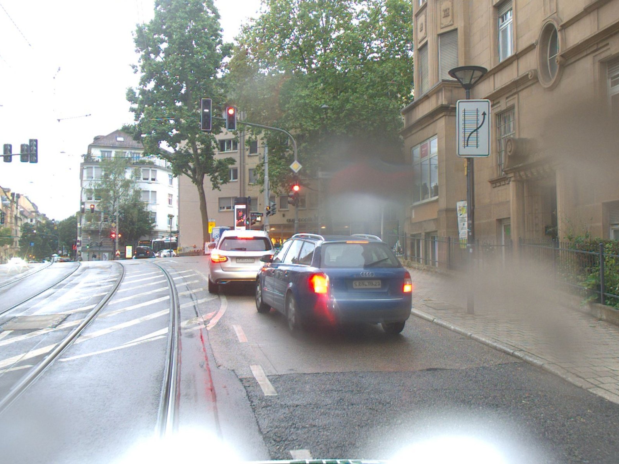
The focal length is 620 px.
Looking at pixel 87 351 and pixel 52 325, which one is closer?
pixel 87 351

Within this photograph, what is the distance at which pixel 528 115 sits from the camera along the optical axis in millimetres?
17901

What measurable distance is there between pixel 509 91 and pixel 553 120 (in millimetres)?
2579

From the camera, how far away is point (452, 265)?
19.0 meters

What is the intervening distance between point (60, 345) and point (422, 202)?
16832 millimetres

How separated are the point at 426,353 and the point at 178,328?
3850 mm

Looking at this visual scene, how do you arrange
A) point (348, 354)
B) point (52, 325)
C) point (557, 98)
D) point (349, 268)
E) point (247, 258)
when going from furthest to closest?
1. point (557, 98)
2. point (247, 258)
3. point (52, 325)
4. point (349, 268)
5. point (348, 354)

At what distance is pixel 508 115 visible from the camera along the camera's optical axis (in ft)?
63.6

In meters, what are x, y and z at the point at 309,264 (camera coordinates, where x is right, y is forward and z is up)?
(0.00, 8.83, -0.44)

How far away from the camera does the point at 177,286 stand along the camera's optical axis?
16577mm

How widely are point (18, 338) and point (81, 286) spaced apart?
29.2 feet

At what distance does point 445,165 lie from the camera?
21202 mm

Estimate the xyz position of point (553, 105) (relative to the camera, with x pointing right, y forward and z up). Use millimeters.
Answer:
(6501, 16666, 3223)

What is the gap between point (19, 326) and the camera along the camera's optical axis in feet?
33.3

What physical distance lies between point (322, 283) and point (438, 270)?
38.8 ft

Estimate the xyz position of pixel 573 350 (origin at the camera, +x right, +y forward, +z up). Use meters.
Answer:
(3.38, 8.01, -1.44)

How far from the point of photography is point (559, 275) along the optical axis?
12781 mm

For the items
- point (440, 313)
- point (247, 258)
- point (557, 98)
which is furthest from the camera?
point (557, 98)

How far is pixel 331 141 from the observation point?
55262mm

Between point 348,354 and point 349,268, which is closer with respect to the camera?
point 348,354

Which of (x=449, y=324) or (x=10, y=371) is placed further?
(x=449, y=324)

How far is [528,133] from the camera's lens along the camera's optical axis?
17746 mm

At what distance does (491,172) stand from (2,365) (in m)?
16.2
